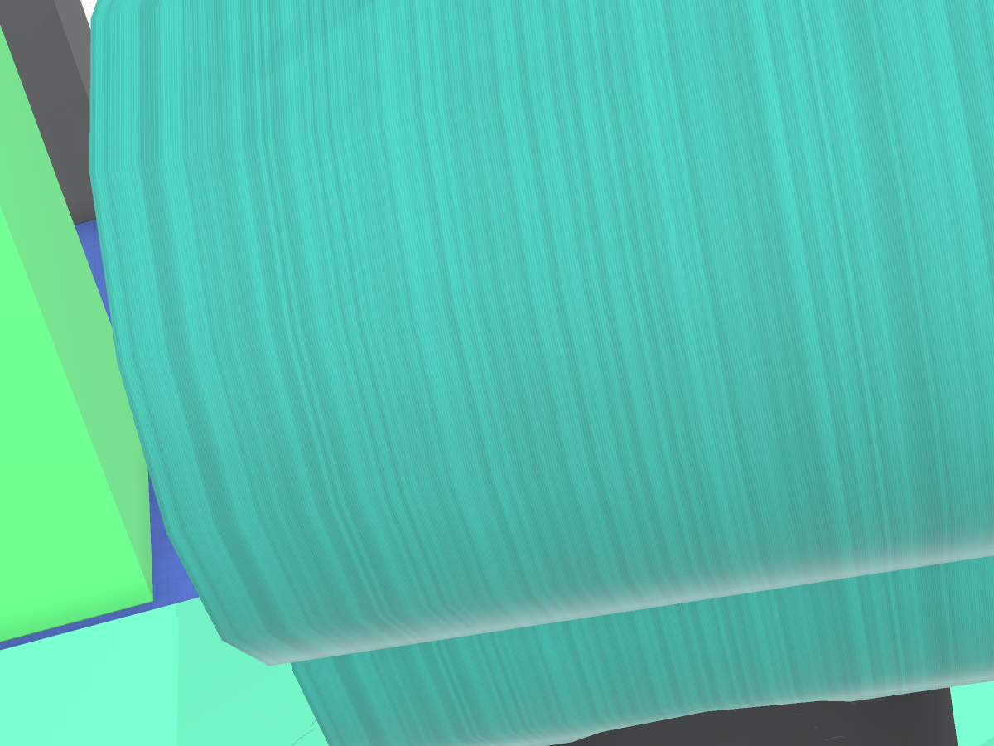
Range to the surface at (487,193)? Measured from the camera, the surface at (487,193) is 10.6 inches away.
hey which is further back, the surface at (972,740) or the surface at (682,506) Measured from the camera, the farther of the surface at (972,740) and the surface at (682,506) is the surface at (972,740).
Please tell me the depth of the surface at (473,525) as seen from the camera. The surface at (473,525) has a depth from the camera of 11.1 inches.
Given the surface at (195,680) and the surface at (159,273), return the one closer to the camera. Comparing how far the surface at (195,680) and the surface at (159,273) are from the camera, the nearer is the surface at (159,273).
For this image, determine the depth of the surface at (414,558). The depth of the surface at (414,558) is 11.3 inches.
Length of the straight line joining the surface at (414,558) and the surface at (682,506)? Measured point to point, the surface at (414,558) and the surface at (682,506) are 1.3 inches apart.
